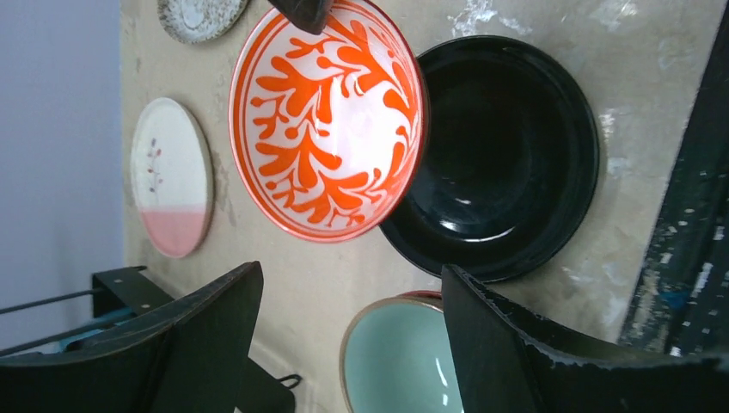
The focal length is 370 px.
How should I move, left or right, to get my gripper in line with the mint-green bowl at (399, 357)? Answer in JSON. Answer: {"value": "right"}
